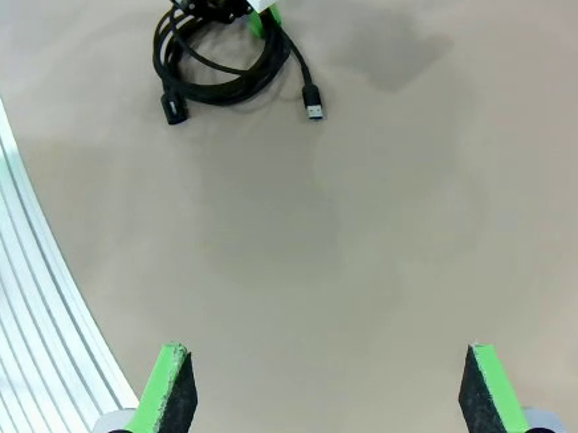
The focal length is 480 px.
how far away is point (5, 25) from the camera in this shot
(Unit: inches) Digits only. 22.4
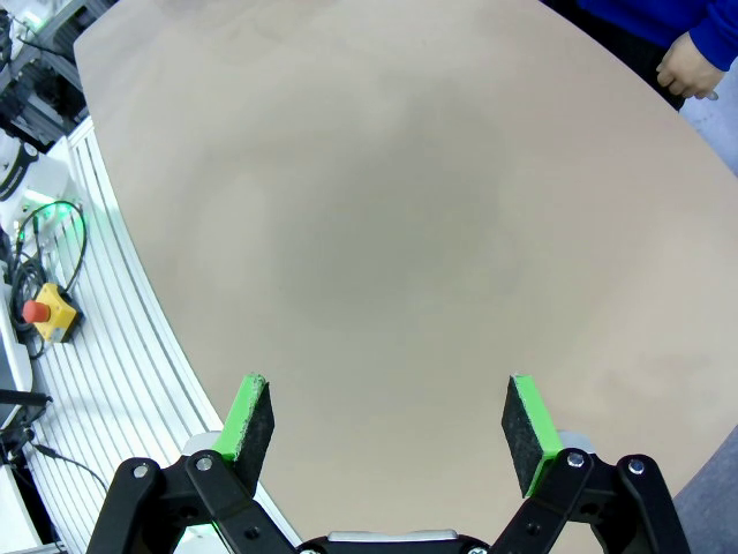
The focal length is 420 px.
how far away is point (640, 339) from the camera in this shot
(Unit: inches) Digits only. 12.7
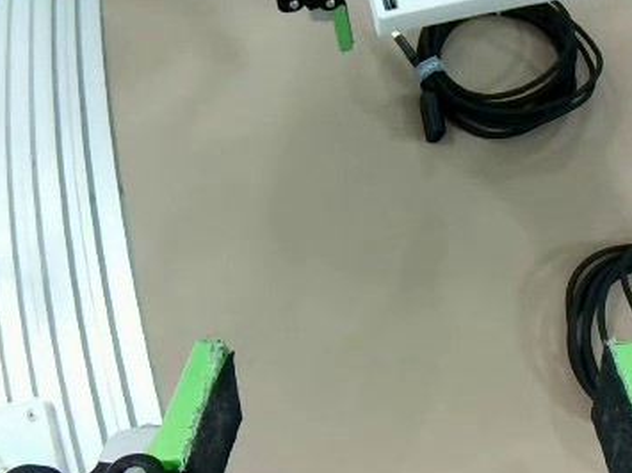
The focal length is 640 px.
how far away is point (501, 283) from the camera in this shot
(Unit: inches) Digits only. 15.3
